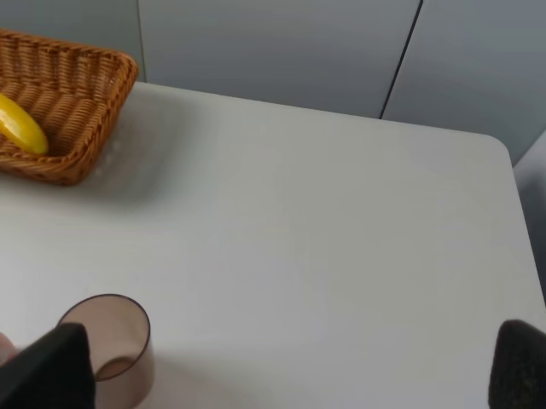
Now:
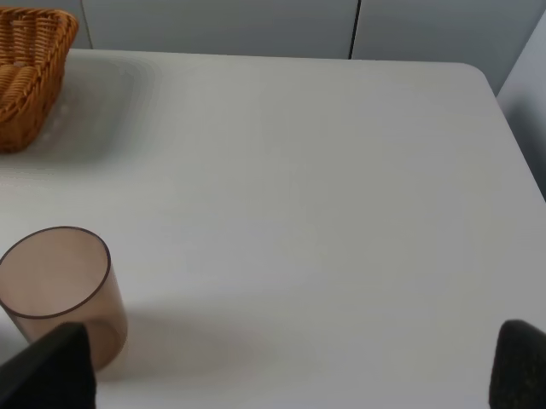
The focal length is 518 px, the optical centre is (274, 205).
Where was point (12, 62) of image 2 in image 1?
[73, 93]
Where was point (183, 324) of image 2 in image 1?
[202, 374]
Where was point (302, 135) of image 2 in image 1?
[327, 197]
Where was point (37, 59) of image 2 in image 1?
[96, 93]
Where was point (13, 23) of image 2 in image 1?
[78, 59]
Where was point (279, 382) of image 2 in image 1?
out of view
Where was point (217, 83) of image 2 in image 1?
[255, 133]
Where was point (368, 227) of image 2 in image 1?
[374, 299]
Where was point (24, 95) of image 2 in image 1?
[85, 144]
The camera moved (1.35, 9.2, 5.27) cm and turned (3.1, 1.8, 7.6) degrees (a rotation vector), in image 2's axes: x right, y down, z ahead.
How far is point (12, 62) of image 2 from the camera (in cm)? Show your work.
Same point in image 1: (73, 93)
Lens distortion: small
Without the rotation = (73, 93) rotated by (-3.1, -1.8, -7.6) degrees = (45, 149)
Shift in y = 149 − 62 = 87 px
Pixels from centre = 149 − 205 = -56 px
Depth = (focal length × move down − pixels from centre × move ahead) ÷ shift = (518 × 9.2 − (-56) × 5.27) ÷ 87 = (4765.6 − (-295.12)) ÷ 87 = 5060.72 ÷ 87 = 58.2 cm
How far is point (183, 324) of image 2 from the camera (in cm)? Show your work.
Same point in image 1: (202, 374)
Lens distortion: small
Without the rotation = (202, 374) rotated by (-3.1, -1.8, -7.6) degrees = (209, 416)
Shift in y = 416 − 324 = 92 px
Pixels from centre = 416 − 205 = 211 px
Depth = (focal length × move down − pixels from centre × move ahead) ÷ shift = (518 × 9.2 − 211 × 5.27) ÷ 92 = (4765.6 − 1111.97) ÷ 92 = 3653.63 ÷ 92 = 39.7 cm
